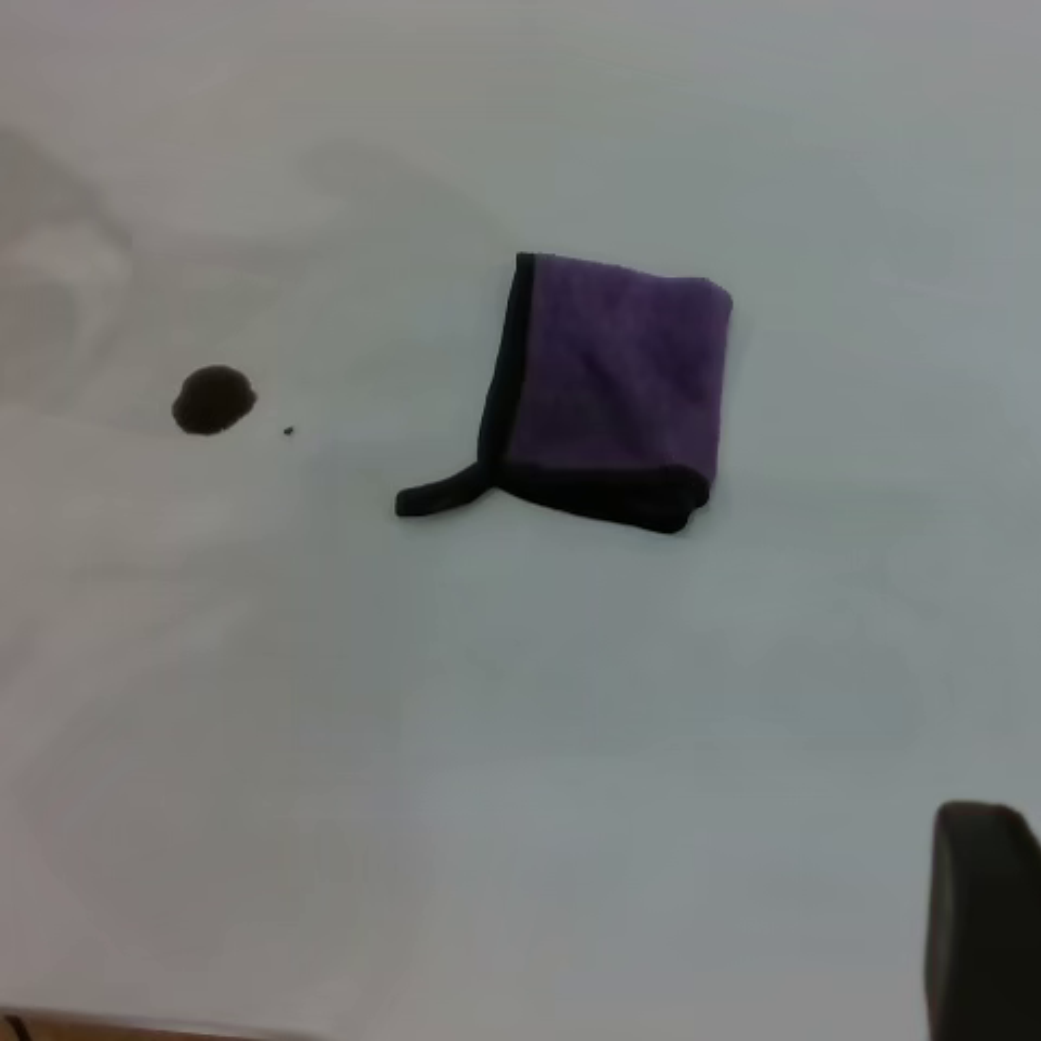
(1) From the camera's viewpoint, on which side of the purple rag is the stain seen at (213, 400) not located: left or right?
Solution: right
(2) If the purple rag and the stain were accidentally swapped, on which side of the stain would the purple rag then be, left or right?
Solution: left
